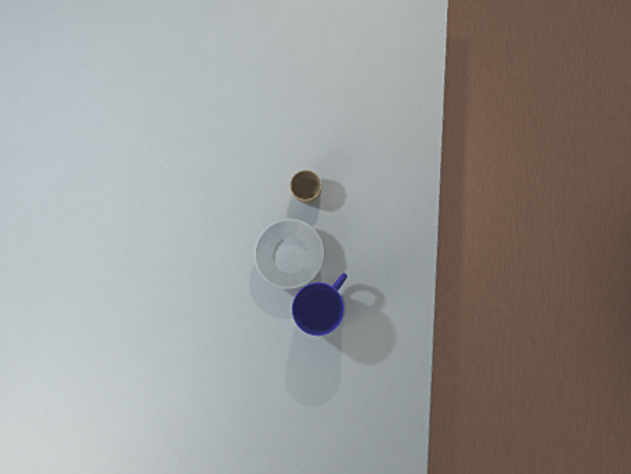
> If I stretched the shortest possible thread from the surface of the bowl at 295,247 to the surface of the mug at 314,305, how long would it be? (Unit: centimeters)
about 0.8 centimetres
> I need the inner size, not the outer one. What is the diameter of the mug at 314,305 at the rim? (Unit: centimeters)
about 8.0 centimetres
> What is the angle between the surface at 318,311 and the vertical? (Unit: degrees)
about 90 deg
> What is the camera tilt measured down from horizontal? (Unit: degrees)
about 81 deg
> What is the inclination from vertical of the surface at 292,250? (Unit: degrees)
about 90 deg
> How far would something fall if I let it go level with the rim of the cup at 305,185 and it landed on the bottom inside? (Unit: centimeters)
about 4.2 centimetres
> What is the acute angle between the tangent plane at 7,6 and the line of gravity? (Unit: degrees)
about 90 deg
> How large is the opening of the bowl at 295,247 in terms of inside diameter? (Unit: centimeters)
about 11.2 centimetres
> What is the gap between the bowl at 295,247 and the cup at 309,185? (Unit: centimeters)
about 3.4 centimetres
